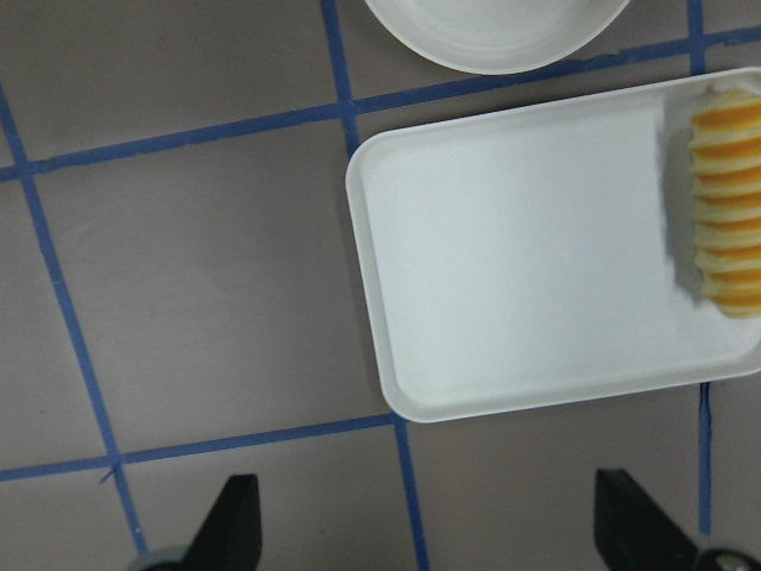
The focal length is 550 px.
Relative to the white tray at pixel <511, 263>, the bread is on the right in the image.
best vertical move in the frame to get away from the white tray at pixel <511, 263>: down
